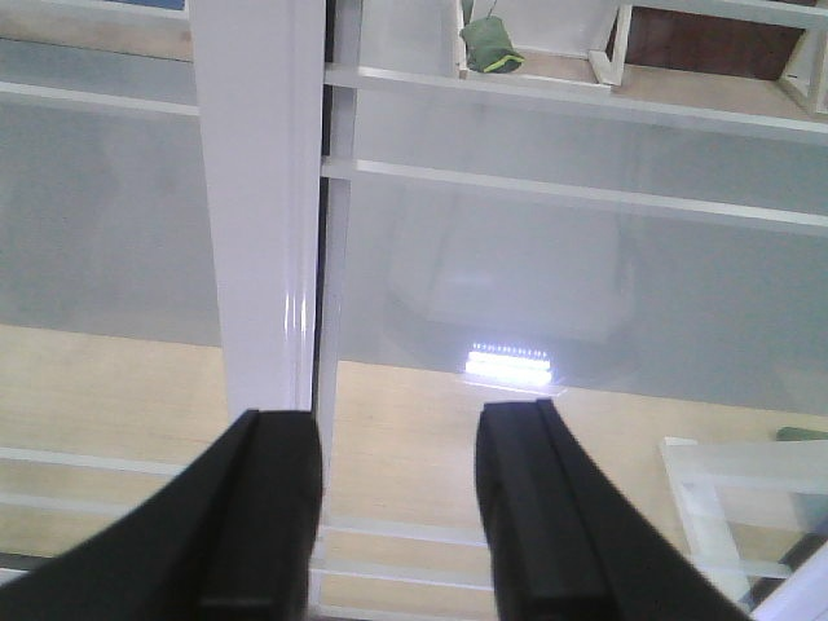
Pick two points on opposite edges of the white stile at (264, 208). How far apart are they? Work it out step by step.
Physical span ≈ 7.8 cm
Opposite edges: (208, 208), (317, 208)
Apparent span = 317 - 208 = 109 px
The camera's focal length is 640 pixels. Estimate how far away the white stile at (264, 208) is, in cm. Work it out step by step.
Distance from the camera = focal length × physical span / apparent span = 640 × 7.8 / 109 = 45.8 cm
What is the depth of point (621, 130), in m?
0.408
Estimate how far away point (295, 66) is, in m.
0.386
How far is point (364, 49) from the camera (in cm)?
39.3
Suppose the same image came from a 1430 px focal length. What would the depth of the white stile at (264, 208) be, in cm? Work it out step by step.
Distance from the camera = focal length × physical span / apparent span = 1430 × 7.8 / 109 = 102.3 cm
